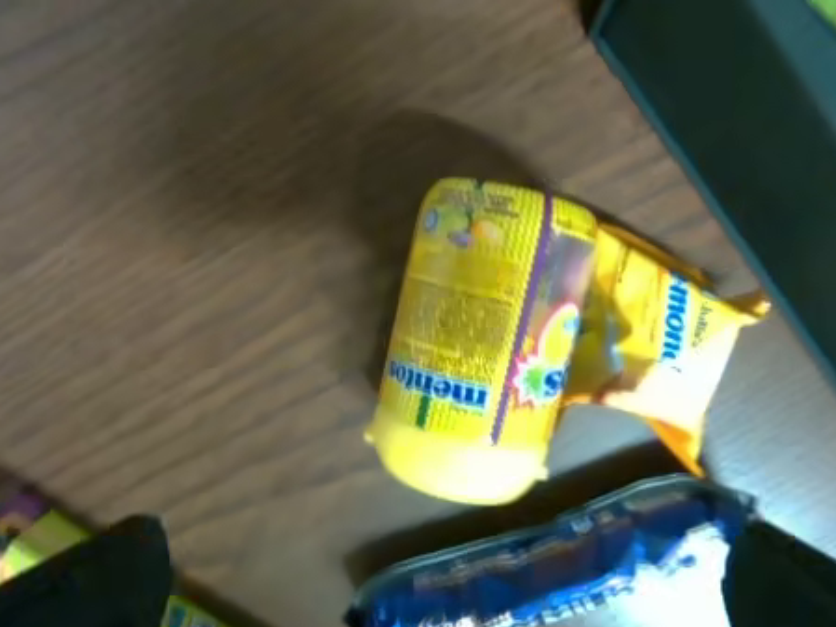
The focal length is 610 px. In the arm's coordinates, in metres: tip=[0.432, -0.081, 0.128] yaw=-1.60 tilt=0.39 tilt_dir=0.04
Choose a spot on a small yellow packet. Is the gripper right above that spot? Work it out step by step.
Small yellow packet: at (658, 332)
Spot straight below the gripper: (447, 434)
Offset right in the image ≈ 0.064 m
Offset up in the image ≈ 0.029 m
Image right, in the arm's axes = (cos(yaw), sin(yaw)) = (cos(-1.60), sin(-1.60)) = (-0.029, -1.000)
Image up, in the arm's axes = (-sin(yaw), cos(yaw)) = (1.000, -0.029)
Move = offset right × image right + offset up × image up = 0.064 × (-0.029, -1.000) + 0.029 × (1.000, -0.029) = (0.027, -0.065) m
New position = tip + move = (0.432, -0.081) + (0.027, -0.065) = (0.459, -0.146) m
Distance to move = √(0.027² + (-0.065)²) = 0.070 m
Lined up (within 0.02 m)? 0.070 ≥ 0.02, so no
